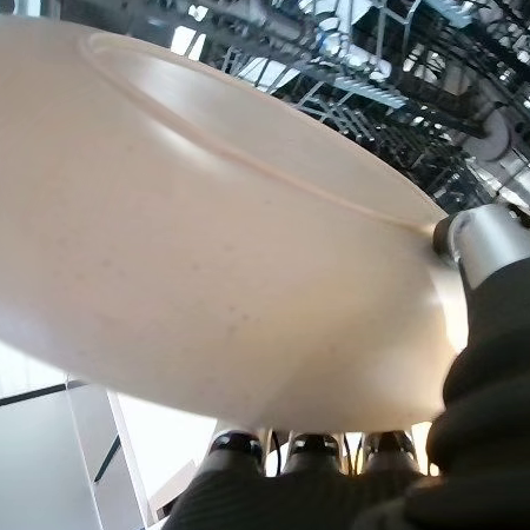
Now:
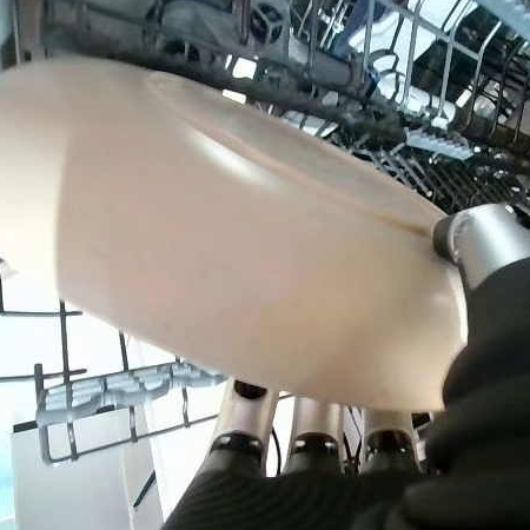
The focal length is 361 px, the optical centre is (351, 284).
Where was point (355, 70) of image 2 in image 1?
[305, 27]
